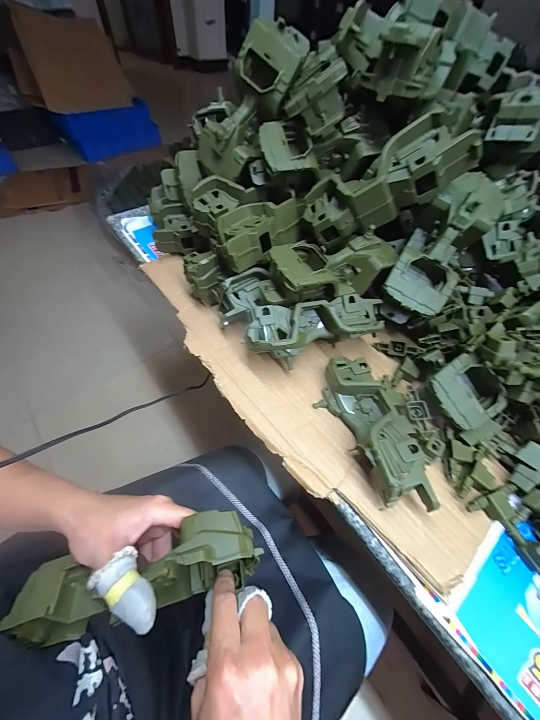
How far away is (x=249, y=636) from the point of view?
17.6cm

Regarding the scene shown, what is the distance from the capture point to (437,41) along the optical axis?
0.896ft

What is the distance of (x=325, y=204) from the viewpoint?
1.143ft

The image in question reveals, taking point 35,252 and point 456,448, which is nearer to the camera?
point 456,448

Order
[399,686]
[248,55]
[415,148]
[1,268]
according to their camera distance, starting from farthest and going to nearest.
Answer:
[1,268], [399,686], [248,55], [415,148]

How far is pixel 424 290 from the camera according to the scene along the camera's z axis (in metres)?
0.337

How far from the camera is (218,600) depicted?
192 mm

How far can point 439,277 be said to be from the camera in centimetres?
34.6

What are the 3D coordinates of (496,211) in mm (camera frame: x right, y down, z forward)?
(258, -170, 316)

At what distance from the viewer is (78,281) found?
62.98 inches

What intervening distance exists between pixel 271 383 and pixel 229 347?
3.27 inches

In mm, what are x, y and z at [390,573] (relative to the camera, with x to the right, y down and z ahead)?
(117, 206, 268)

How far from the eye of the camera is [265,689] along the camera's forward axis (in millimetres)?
156

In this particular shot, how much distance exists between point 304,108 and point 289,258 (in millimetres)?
176

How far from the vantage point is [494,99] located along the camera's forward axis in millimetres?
334

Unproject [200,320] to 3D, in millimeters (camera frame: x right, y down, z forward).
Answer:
(-106, -60, 422)

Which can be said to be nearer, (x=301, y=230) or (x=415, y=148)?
(x=415, y=148)

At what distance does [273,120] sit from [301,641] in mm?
621

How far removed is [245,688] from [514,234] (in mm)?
537

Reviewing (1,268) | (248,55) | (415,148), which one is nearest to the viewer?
(415,148)

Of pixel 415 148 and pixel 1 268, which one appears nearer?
pixel 415 148

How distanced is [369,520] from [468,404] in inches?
6.54

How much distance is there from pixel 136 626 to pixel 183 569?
0.058 m
